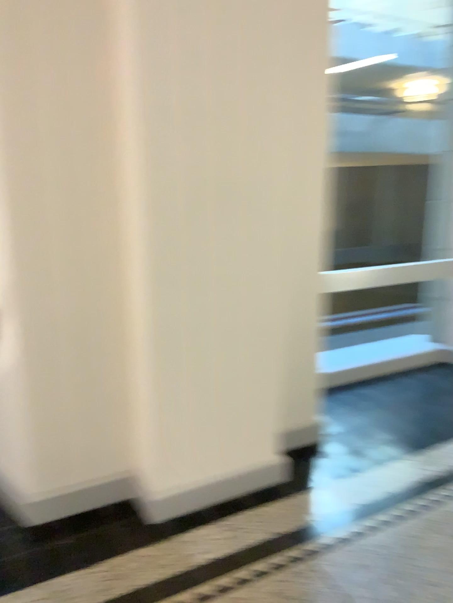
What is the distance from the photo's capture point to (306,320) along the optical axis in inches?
113

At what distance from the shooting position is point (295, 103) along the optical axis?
8.27 ft

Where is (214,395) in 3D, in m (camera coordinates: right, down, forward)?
(-0.06, 0.44, 2.33)

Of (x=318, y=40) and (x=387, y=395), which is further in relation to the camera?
(x=387, y=395)

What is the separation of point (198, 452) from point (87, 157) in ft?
4.58

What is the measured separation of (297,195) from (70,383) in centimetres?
147

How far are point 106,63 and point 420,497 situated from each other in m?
2.41

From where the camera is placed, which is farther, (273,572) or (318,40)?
(318,40)

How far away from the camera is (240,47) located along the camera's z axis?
2053mm

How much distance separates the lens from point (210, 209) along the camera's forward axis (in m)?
2.13

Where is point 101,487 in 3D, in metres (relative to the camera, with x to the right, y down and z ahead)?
(-0.59, 0.89, 2.38)

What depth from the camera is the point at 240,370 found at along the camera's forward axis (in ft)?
7.78

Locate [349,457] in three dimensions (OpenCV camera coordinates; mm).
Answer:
(669, 865, 2768)

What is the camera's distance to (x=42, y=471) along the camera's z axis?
2.25m

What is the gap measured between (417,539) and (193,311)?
1.36 m

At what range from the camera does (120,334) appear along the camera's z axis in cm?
231

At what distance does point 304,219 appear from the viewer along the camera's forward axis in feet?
8.92

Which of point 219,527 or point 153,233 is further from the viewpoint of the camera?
point 219,527

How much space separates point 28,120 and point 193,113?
0.64 meters

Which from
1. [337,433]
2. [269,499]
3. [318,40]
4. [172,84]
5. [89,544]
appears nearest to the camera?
[172,84]

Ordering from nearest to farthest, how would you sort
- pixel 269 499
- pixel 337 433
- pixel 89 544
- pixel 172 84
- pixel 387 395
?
pixel 172 84 < pixel 89 544 < pixel 269 499 < pixel 337 433 < pixel 387 395

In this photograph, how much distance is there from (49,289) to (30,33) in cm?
99

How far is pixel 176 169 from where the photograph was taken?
2.03 metres
